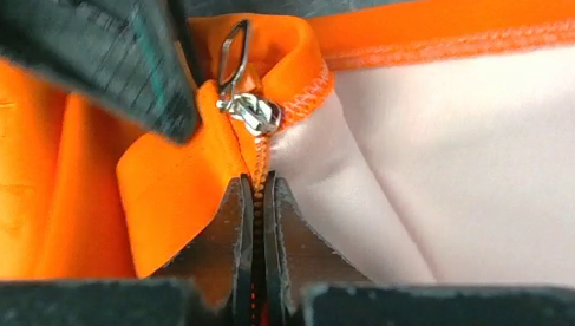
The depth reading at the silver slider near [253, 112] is 0.146 m.
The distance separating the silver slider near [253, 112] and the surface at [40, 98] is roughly 0.091 m.
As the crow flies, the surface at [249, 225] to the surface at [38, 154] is 0.111 m.
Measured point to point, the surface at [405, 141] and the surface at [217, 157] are 0.061 m apart.
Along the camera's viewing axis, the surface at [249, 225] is 0.107 m out.
